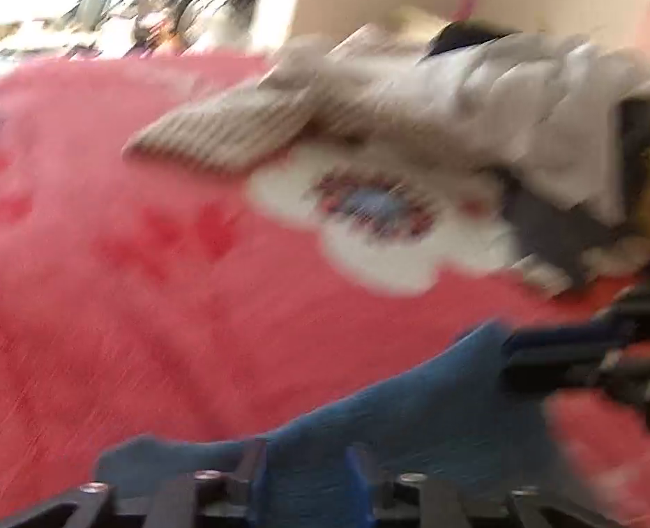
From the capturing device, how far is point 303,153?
1.802 feet

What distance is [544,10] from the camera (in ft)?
5.694

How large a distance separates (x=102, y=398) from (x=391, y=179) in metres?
0.388

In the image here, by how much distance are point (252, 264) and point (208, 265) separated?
3.1 cm

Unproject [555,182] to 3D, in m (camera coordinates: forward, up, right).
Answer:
(0.507, 0.089, 0.235)

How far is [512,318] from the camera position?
1.309 ft

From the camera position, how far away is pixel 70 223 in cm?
35.9

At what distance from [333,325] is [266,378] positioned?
0.221 ft

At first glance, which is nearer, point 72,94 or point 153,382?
point 153,382

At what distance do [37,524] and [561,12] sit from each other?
210.5 centimetres

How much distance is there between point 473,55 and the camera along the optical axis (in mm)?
571

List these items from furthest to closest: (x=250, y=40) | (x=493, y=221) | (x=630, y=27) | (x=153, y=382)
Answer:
(x=250, y=40) → (x=630, y=27) → (x=493, y=221) → (x=153, y=382)

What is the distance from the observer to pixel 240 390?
10.89 inches

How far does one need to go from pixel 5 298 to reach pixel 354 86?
0.441 meters

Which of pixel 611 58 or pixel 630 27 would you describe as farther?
pixel 630 27

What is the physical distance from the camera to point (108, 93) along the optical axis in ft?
1.879

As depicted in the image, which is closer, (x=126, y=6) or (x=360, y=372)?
(x=360, y=372)

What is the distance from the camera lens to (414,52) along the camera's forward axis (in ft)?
2.358

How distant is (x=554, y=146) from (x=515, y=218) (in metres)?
0.102

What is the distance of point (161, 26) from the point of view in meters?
1.976

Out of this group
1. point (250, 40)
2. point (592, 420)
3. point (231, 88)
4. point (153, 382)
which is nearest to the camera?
point (153, 382)

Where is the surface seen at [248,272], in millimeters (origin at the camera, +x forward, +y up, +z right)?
(365, -5, -52)

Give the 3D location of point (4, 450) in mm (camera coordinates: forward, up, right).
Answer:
(205, -83, -150)
